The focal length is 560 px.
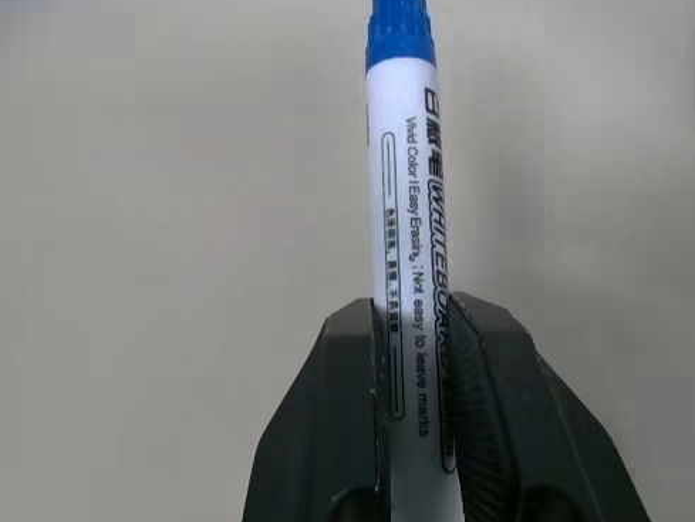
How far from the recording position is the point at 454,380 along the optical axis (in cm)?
8.5

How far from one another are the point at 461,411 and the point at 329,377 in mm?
22

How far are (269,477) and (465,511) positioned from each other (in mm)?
31

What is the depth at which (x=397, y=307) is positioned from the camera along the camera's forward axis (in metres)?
0.088

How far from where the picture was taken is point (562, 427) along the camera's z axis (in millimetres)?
63

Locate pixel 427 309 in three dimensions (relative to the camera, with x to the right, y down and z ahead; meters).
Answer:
(0.013, 0.008, 0.087)

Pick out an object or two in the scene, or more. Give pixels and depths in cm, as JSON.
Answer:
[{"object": "blue-capped marker", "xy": [405, 206], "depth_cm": 9.0}]

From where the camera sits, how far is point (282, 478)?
2.40 inches

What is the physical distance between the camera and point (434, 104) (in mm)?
95

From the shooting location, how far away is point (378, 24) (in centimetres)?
9.8

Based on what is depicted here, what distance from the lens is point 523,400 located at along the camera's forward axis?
65 millimetres

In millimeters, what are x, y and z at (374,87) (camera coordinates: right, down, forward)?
(5, -30, 95)

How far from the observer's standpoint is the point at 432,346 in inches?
3.39
